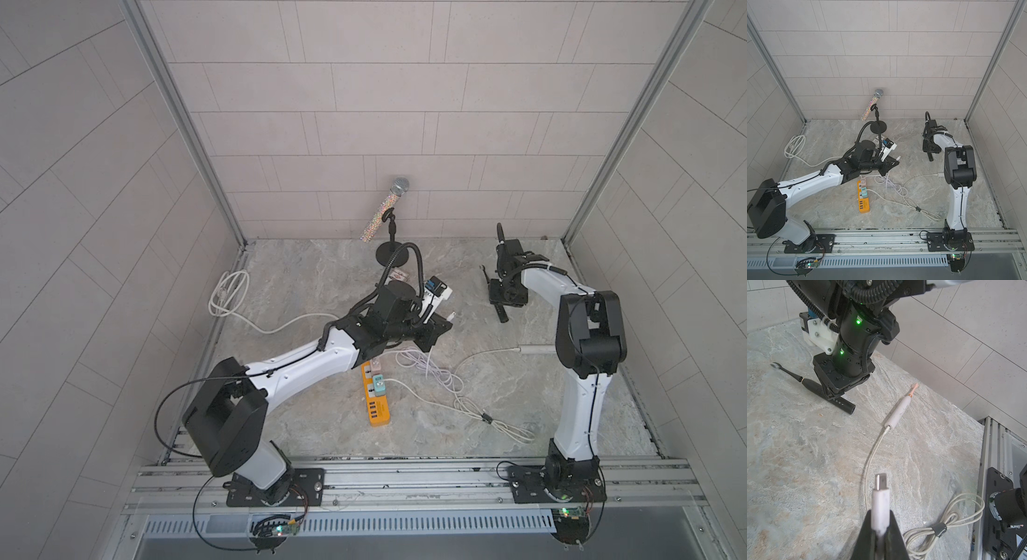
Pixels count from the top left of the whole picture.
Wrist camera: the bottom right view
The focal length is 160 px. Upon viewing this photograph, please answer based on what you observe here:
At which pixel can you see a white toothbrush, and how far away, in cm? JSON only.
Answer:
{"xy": [898, 412], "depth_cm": 40.9}

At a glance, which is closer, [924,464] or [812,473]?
[812,473]

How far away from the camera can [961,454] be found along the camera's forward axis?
426mm

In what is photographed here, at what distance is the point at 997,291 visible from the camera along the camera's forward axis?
15.51 inches

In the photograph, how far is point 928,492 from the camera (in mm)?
329

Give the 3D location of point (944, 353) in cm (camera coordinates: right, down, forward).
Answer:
(18.3, -19.6, 51.6)

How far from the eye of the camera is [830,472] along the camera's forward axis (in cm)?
28.3

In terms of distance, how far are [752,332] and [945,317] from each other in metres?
0.54

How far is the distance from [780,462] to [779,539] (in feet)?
0.36

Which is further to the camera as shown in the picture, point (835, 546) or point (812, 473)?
point (812, 473)

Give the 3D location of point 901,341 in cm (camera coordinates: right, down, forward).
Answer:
(4.7, -25.1, 55.2)

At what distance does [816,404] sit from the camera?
0.35 meters

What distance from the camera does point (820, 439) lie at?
1.021ft

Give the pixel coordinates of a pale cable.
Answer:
(877,444)

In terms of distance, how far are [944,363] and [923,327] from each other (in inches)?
4.91

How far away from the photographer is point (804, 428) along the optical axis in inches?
12.29

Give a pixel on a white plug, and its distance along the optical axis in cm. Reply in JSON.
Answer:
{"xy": [880, 486], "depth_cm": 8.0}

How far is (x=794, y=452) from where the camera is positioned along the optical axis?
0.28 meters

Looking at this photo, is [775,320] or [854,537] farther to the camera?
[775,320]

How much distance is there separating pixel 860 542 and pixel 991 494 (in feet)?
1.35
